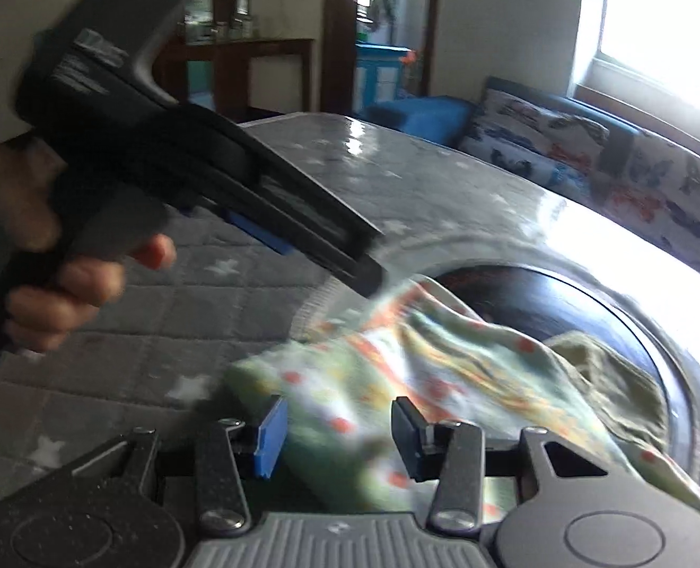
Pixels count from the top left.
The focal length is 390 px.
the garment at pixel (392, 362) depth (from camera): 0.214 metres
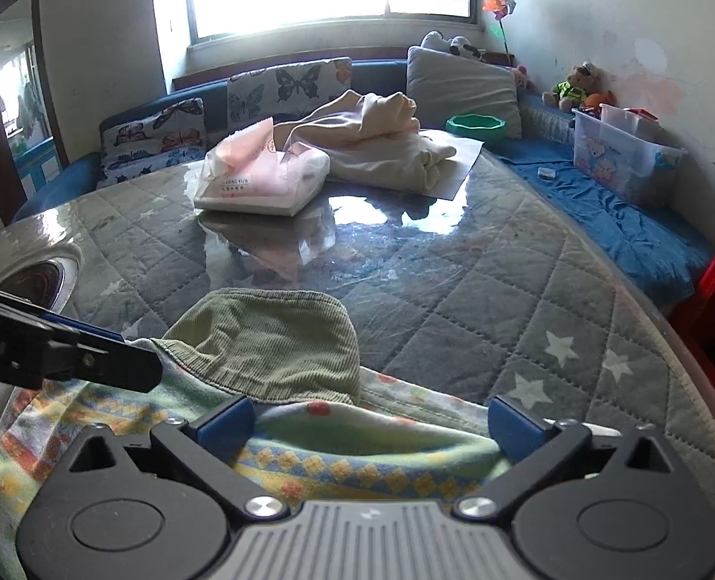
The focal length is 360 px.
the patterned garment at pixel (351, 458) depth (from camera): 0.119 metres
